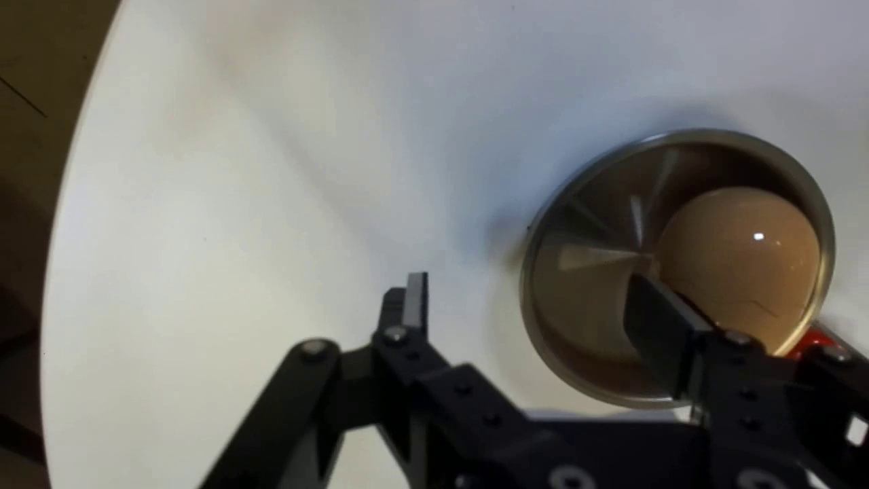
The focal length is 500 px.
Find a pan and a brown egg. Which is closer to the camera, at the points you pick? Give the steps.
Pan: pixel (584, 299), depth ≈ 18.1 cm
Brown egg: pixel (736, 261), depth ≈ 15.8 cm
Comparison: 15.8 < 18.1
Closer: brown egg
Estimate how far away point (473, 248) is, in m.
0.19
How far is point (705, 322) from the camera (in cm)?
13.3
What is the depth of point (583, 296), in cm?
18.1
